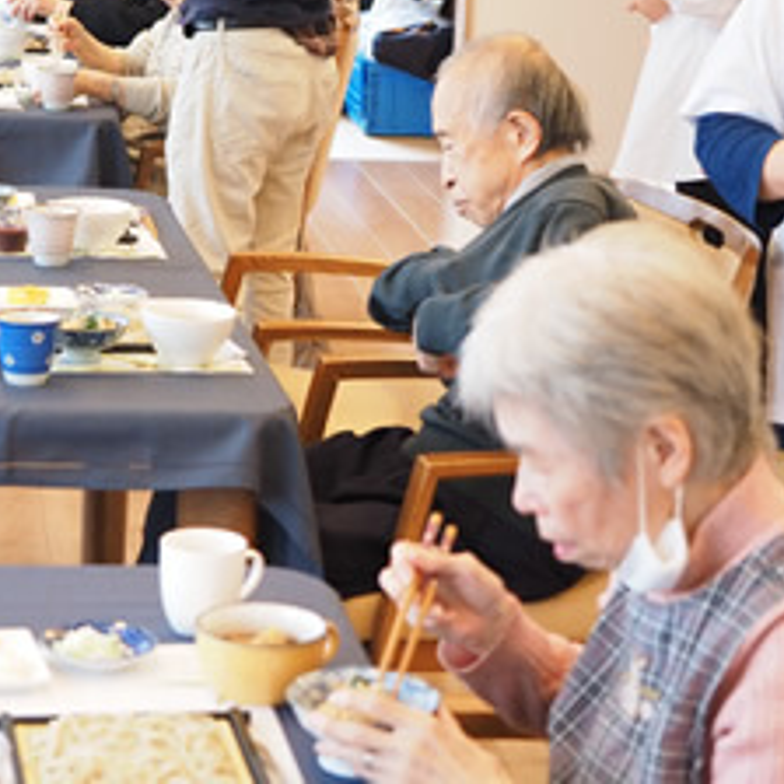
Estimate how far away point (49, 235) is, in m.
3.049
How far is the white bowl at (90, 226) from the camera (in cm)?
316.0
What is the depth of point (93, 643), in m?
1.797
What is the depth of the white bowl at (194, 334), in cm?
258.4
